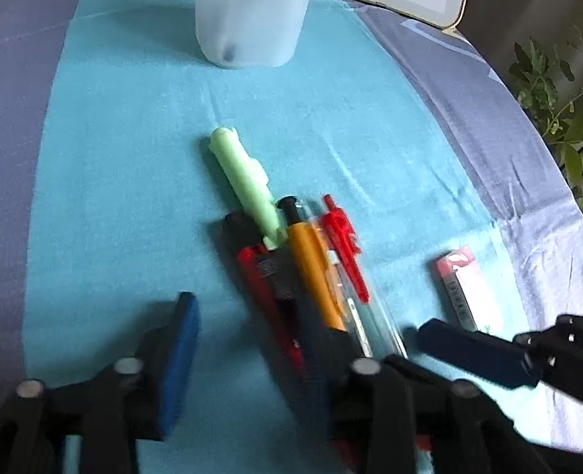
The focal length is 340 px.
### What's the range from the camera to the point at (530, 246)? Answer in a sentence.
Looking through the camera, the point at (530, 246) is about 7.1 in away.

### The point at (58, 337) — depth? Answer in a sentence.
The camera sees the point at (58, 337) at a depth of 4.1 in.

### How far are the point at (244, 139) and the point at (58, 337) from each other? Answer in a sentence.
From the point at (244, 139) to the point at (58, 337) it is 5.1 in.

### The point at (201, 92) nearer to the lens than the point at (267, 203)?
no

